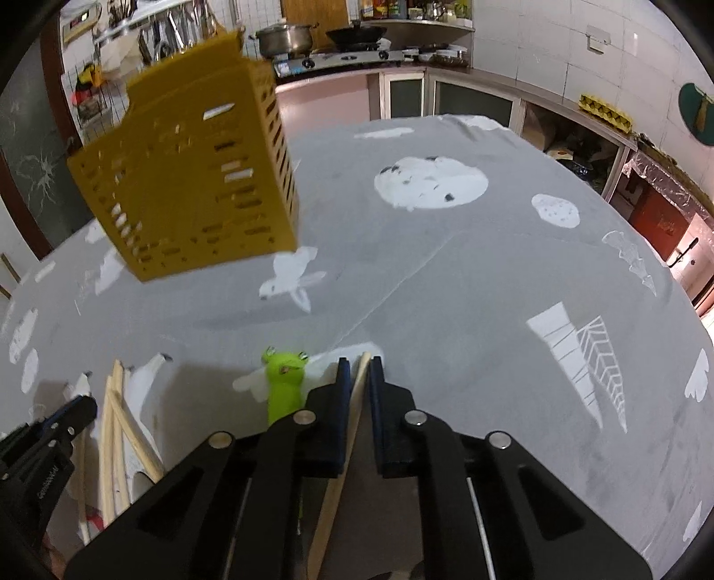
Is the surface at (180, 147) nearer the camera than the surface at (562, 169) is?
Answer:
Yep.
Please estimate how far the surface at (180, 147) lies from the surface at (281, 73). I need it in cm.
Answer:
Roughly 102.3 cm.
Depth to the surface at (343, 194), please. I need it in cm.
Answer:
Roughly 22.4 cm.
How far off is the surface at (343, 194) from the surface at (440, 357), in cm?
Answer:
Roughly 15.8 cm.
For this image, determine the depth of the surface at (330, 309). I need it in cm.
Answer:
Roughly 15.5 cm.
which is deeper the surface at (281, 73) or the surface at (401, 377)
Answer:
The surface at (281, 73).
Quick one: depth of the surface at (440, 357), in cm?
Answer:
Roughly 13.2 cm.
Distance from the surface at (401, 377) to the surface at (330, 309), in cm?
Answer:
Roughly 5.5 cm.
